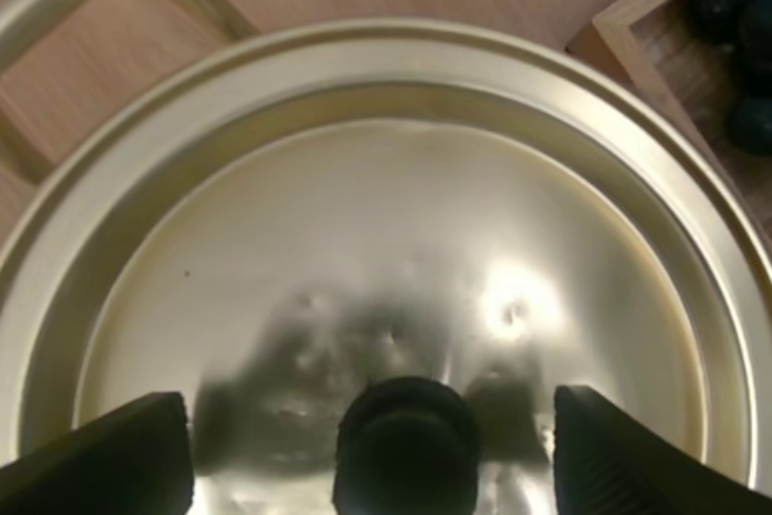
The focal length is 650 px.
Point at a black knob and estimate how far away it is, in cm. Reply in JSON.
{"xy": [409, 439], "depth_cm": 10.3}
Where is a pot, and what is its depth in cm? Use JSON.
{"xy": [336, 210], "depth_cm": 13.2}
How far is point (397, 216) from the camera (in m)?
0.132
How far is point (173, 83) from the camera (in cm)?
12.3
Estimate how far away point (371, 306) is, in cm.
12.9
